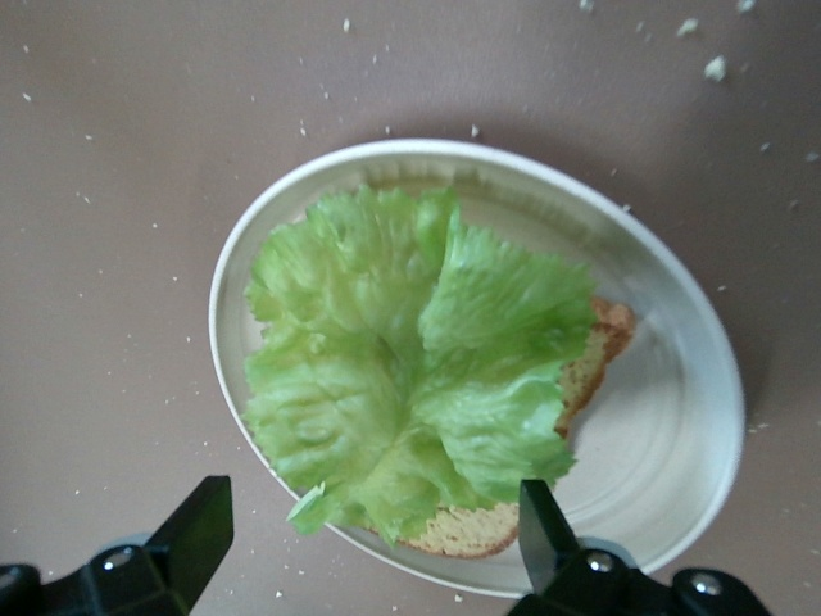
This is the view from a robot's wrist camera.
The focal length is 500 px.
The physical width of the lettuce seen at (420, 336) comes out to 0.09 metres.
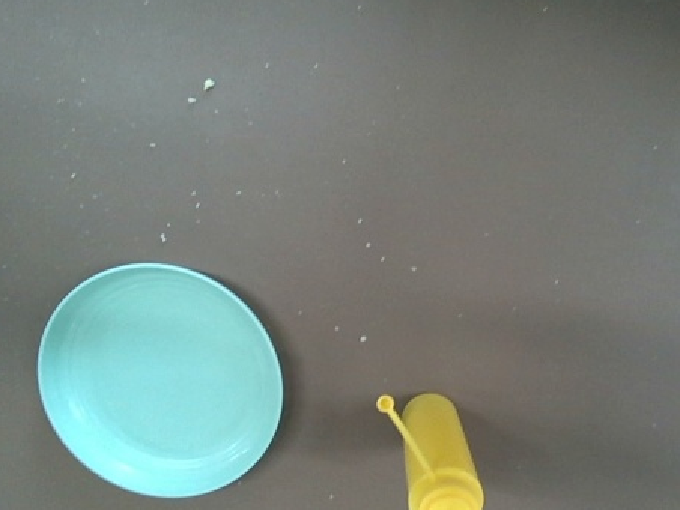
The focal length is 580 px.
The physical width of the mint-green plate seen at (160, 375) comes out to 0.20 metres.
